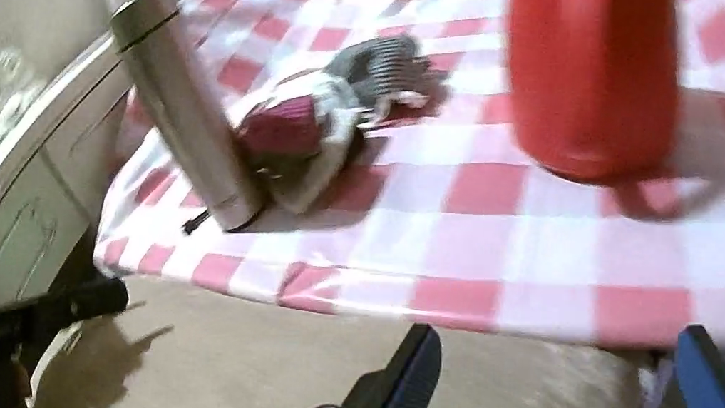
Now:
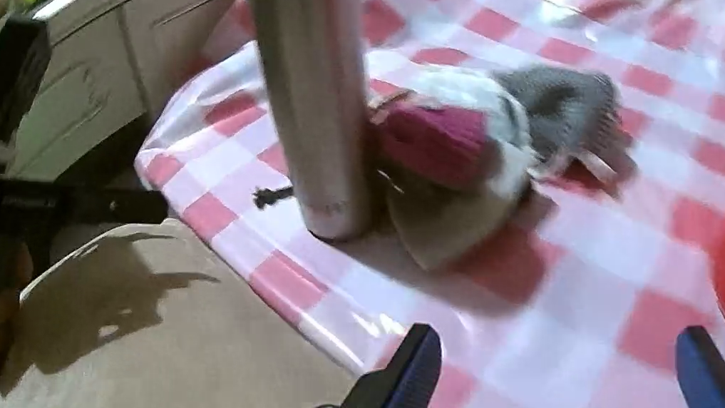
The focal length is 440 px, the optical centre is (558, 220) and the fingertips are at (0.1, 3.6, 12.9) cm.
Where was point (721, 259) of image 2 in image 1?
[518, 122]
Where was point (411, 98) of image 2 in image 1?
[259, 106]
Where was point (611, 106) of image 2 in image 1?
[413, 54]
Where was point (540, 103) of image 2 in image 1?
[353, 72]
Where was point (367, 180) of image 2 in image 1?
[251, 178]
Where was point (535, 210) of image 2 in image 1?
[373, 148]
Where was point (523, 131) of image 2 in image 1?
[350, 97]
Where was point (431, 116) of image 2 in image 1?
[271, 110]
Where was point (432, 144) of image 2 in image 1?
[276, 127]
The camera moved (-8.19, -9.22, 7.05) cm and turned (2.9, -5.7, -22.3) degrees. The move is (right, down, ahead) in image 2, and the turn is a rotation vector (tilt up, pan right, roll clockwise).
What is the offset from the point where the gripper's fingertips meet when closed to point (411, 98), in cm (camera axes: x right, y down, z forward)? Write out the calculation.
In image 1: (259, 106)
Lens distortion: too large to triangulate
Depth ≈ 28.5 cm
Right of the camera ≈ -10.2 cm
Down from the camera ≈ -8.5 cm
Offset = (right, down, depth) - fingertips = (-10.2, -8.5, 28.5) - (0.1, 3.6, 12.9) = (-10.3, -12.1, 15.6) cm
Between the fingers? no
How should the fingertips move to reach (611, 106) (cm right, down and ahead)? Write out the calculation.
In image 1: (413, 54)
Lens distortion: too large to triangulate
Depth ≈ 34.3 cm
Right of the camera ≈ 4.2 cm
Down from the camera ≈ -9.1 cm
Offset = (right, down, depth) - fingertips = (4.2, -9.1, 34.3) - (0.1, 3.6, 12.9) = (4.1, -12.7, 21.4) cm
Between the fingers? no
